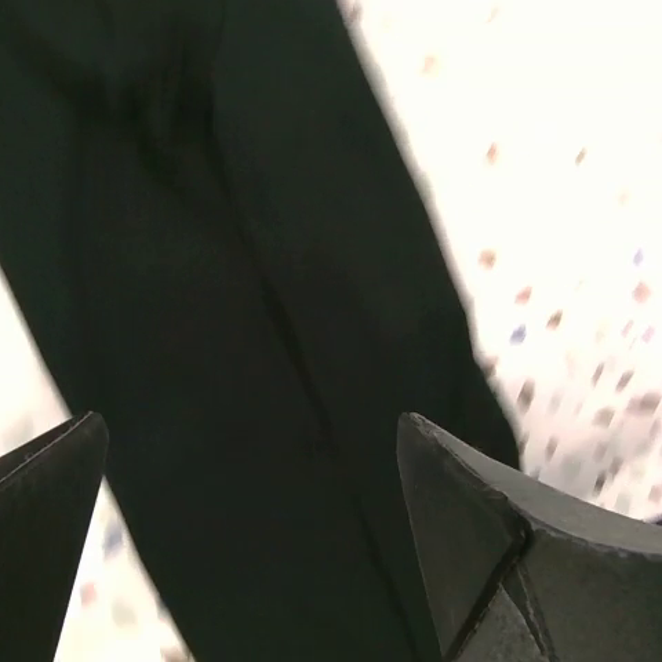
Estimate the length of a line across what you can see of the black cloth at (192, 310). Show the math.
Real span ≈ 23.4 cm
Edges: (54, 377), (420, 202)
Span in pixels = sqrt((420 - 54)^2 + (377 - 202)^2) = 406 px
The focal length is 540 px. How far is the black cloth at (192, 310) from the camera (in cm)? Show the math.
Depth = focal length * real span / span in pixels = 540 * 23.4 / 406 = 31.1 cm
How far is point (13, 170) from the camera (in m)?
0.27
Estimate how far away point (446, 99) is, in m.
0.34
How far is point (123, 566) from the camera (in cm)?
28.6
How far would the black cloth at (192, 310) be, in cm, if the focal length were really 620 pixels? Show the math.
Depth = focal length * real span / span in pixels = 620 * 23.4 / 406 = 35.7 cm
